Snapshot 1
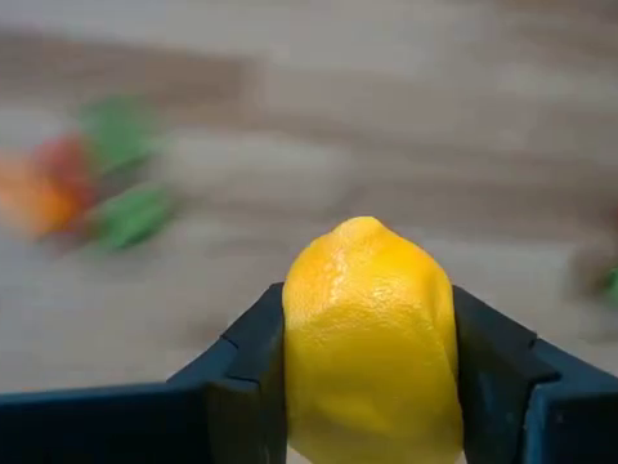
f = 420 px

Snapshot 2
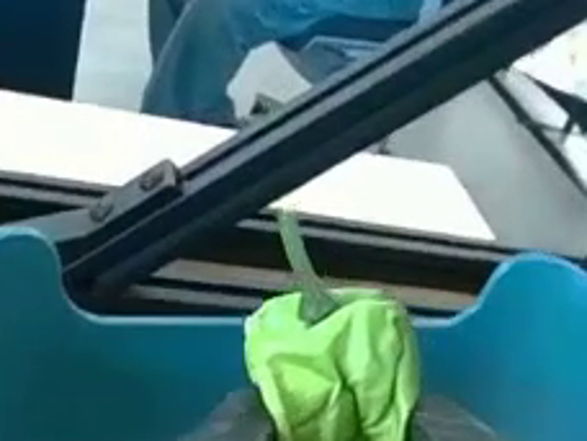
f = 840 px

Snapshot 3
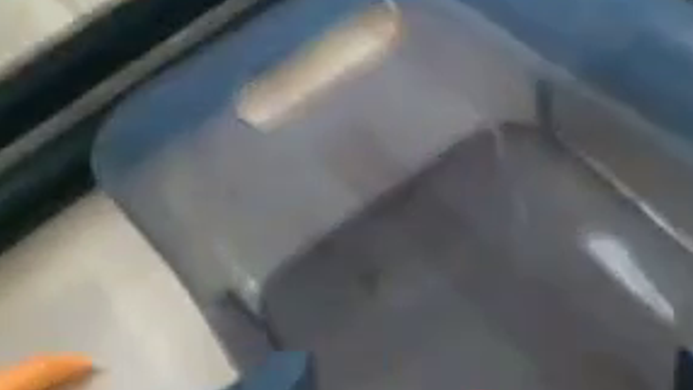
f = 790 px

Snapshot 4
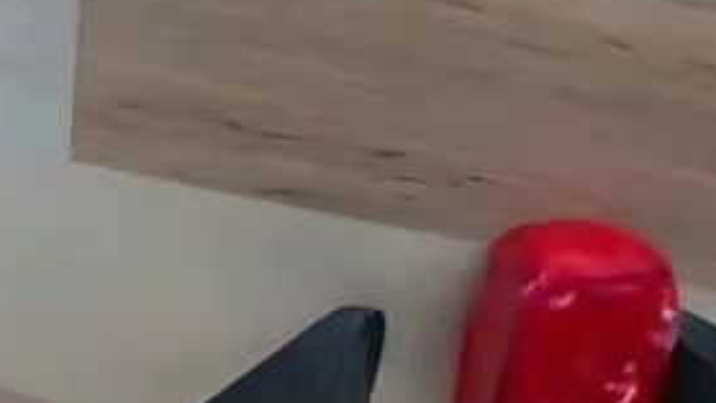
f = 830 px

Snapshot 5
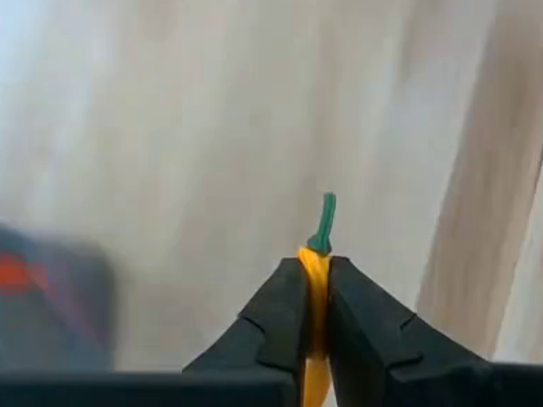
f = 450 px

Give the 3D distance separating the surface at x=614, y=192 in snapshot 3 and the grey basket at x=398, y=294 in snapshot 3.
3.1 inches
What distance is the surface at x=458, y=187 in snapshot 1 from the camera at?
9.2 inches
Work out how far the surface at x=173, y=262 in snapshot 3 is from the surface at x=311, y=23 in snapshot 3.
4.0 inches
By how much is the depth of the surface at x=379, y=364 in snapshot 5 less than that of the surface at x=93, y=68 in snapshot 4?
1.1 inches
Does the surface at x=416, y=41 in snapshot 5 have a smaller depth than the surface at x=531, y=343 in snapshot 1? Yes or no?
no
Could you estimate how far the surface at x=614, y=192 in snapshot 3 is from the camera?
10.1 inches
